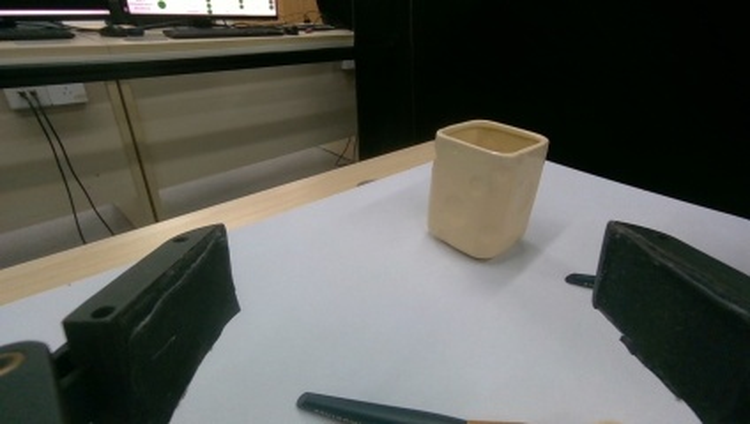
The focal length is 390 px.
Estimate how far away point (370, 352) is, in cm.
26.4
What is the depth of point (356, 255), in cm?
36.4
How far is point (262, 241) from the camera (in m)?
0.378
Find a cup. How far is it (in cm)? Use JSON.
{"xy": [490, 154], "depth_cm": 30.8}
